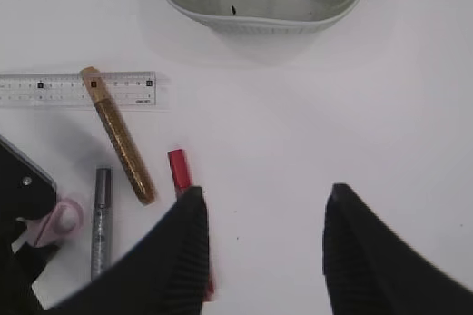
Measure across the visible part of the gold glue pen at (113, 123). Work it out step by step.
True size ≈ 13.0 cm
Opposite edges: (87, 68), (151, 203)
Size in pixels = √((151 - 87)² + (203 - 68)²) = 149 px
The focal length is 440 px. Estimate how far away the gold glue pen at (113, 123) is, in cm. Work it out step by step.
Distance = focal length · true size / size in pixels = 440 · 13.0 / 149 = 38.4 cm
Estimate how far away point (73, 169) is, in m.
0.40
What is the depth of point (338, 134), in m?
0.39
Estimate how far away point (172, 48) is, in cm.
40.0
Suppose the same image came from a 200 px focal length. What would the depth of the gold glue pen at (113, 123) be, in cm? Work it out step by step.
Distance = focal length · true size / size in pixels = 200 · 13.0 / 149 = 17.4 cm
